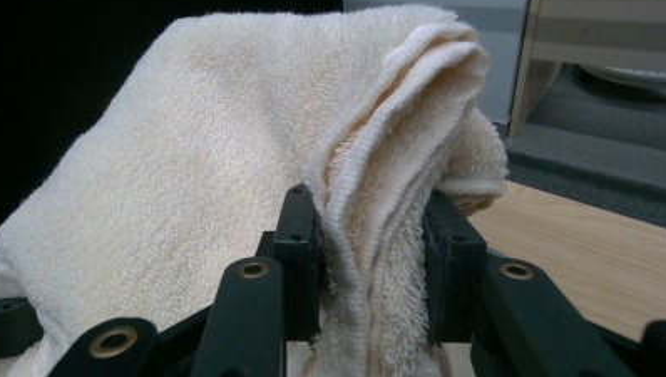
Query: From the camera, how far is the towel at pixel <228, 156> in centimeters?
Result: Roughly 13.1 cm from the viewpoint.
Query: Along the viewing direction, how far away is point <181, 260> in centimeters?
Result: Maybe 11.2 cm.
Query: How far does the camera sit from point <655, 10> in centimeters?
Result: Estimated at 95.6 cm.
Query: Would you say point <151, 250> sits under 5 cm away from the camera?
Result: Nope
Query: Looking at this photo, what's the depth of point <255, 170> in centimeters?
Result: 12.7 cm, roughly.
